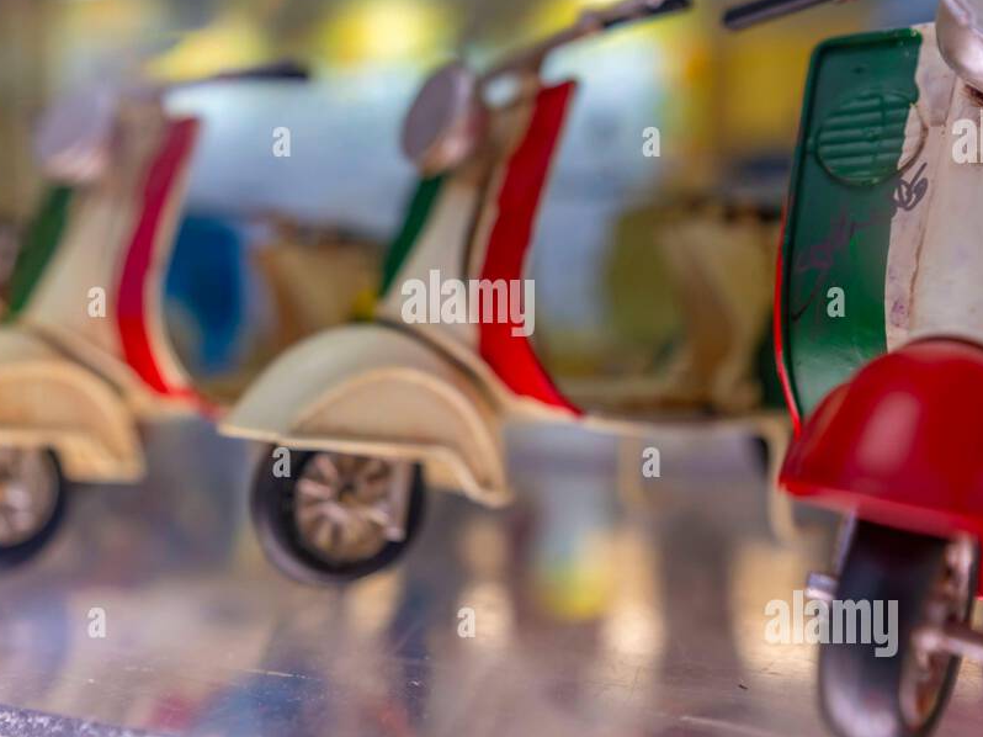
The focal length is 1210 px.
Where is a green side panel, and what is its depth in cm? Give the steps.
Pixel: (845, 207)
Endpoints: (809, 412), (870, 33)
Apparent size = sqrt((870 - 809)^2 + (412 - 33)^2) = 384 px
Actual size: about 3.6 cm
Distance = focal length * actual size / apparent size = 1210 * 3.6 / 384 = 11.3 cm
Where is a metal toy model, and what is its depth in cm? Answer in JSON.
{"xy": [463, 358], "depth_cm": 14.3}
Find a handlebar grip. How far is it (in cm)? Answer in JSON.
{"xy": [777, 5], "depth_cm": 12.1}
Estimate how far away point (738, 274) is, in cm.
18.1
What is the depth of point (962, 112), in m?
0.11
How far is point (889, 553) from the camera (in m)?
0.09
